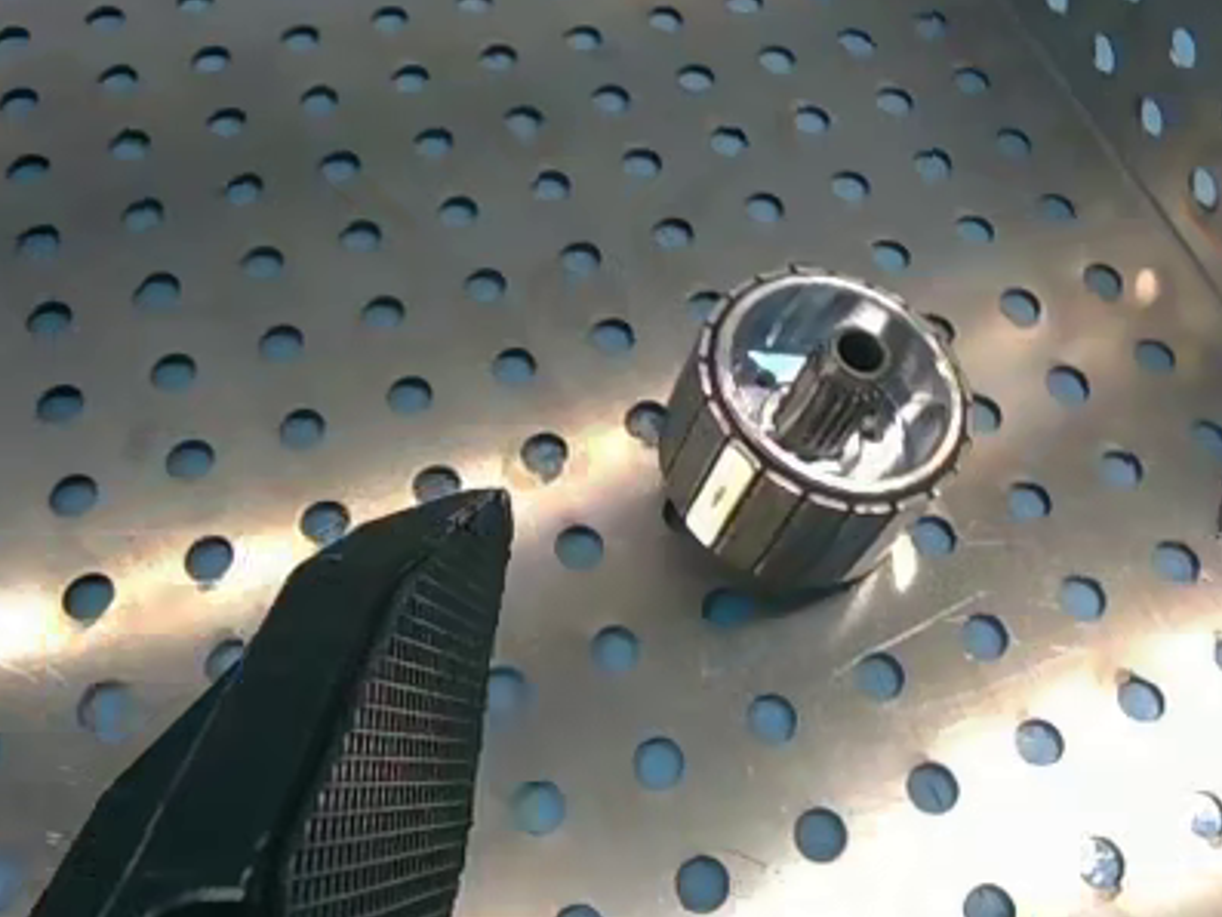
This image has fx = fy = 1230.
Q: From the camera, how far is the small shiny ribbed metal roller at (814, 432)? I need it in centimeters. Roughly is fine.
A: 16 centimeters.
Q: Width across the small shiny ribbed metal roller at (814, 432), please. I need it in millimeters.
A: 36 millimeters.
